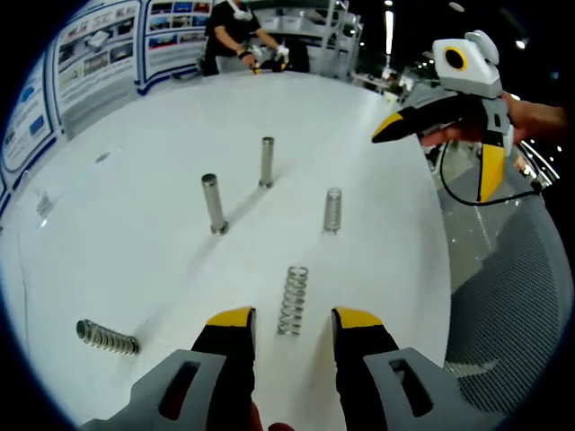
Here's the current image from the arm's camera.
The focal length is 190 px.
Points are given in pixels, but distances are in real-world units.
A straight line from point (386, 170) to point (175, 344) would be 34 centimeters long.
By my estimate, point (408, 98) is 91 centimeters from the camera.
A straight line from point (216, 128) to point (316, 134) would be 18 centimeters long.
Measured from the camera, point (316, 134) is 32 centimeters away.
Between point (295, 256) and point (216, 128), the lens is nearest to point (295, 256).
